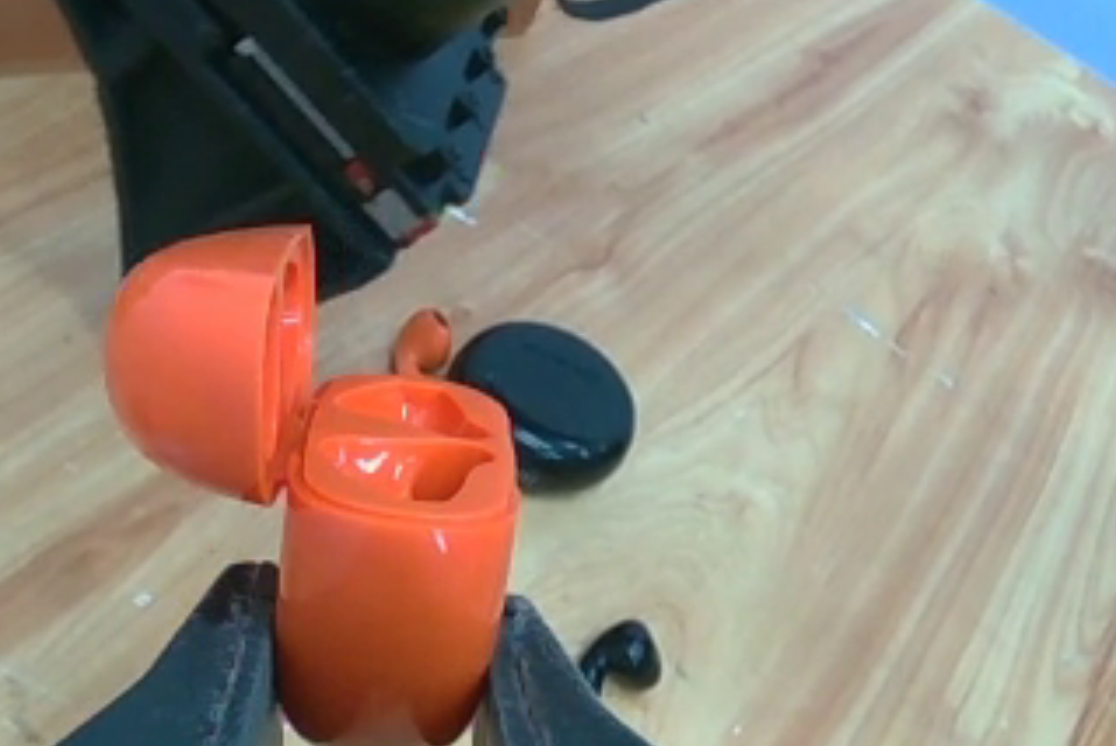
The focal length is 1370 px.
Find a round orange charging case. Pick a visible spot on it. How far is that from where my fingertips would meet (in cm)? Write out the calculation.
Where the fingertips would meet: pixel (382, 613), depth ≈ 14.9 cm
Round orange charging case: pixel (386, 467), depth ≈ 11.7 cm
Forward = object depth − fingertip depth = 11.7 − 14.9 = -3.2 cm
Right of the fingertips ≈ 0.1 cm
Down from the fingertips ≈ -1.6 cm
Total distance = √(forward² + right² + down²) = √((-3.2)² + 0.1² + (-1.6)²) = 3.6 cm
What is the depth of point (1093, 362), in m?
0.47
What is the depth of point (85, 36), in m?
0.25
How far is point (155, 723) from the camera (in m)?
0.10
